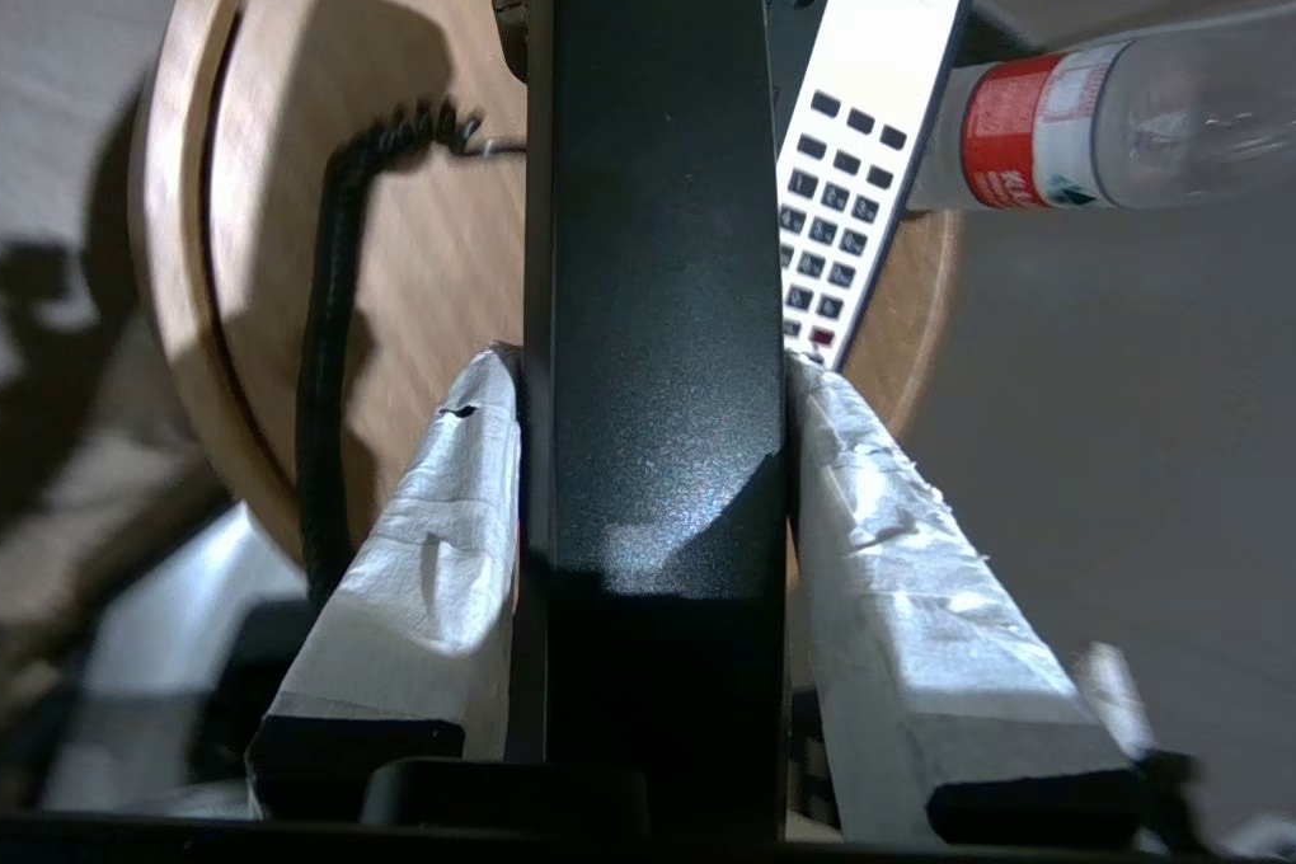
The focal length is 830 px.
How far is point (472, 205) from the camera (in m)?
0.33
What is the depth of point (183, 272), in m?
0.27
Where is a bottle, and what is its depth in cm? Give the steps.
Pixel: (1172, 118)
Opposite edges: (1133, 38), (1157, 208)
Apparent size = √((1157 − 1133)² + (208 − 38)²) = 172 px
Real size ≈ 6.5 cm
Distance from the camera = focal length × real size ÷ apparent size = 830 × 6.5 ÷ 172 = 31.4 cm
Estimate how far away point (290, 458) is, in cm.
31.1
